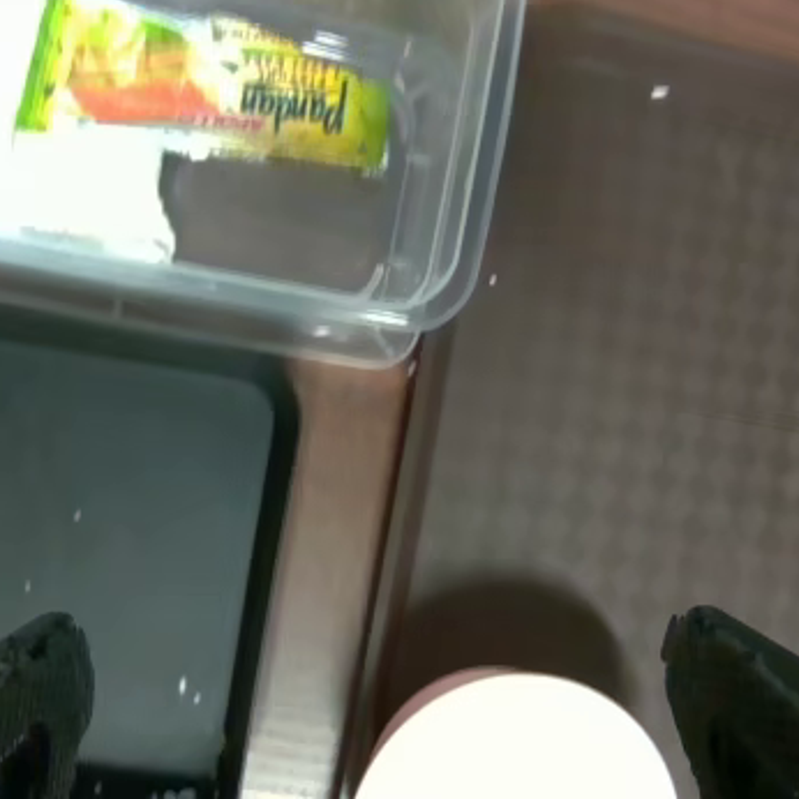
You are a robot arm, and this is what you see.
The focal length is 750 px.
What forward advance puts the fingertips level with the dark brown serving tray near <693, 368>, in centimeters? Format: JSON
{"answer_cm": 22.7}
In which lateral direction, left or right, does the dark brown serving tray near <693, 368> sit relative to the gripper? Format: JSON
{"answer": "right"}
